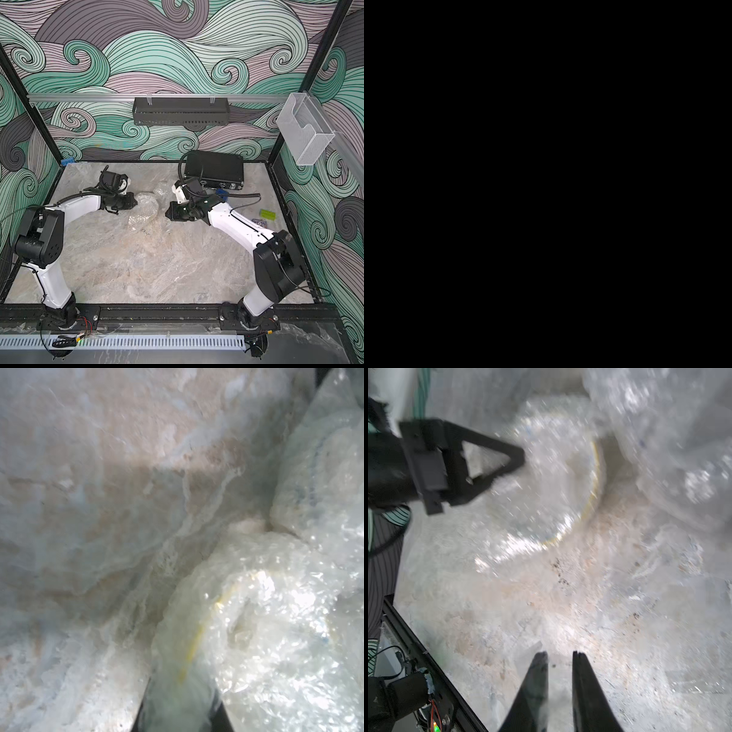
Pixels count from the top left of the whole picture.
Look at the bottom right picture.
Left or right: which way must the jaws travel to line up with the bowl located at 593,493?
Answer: right
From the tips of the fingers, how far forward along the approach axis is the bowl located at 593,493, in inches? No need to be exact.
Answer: 4 in
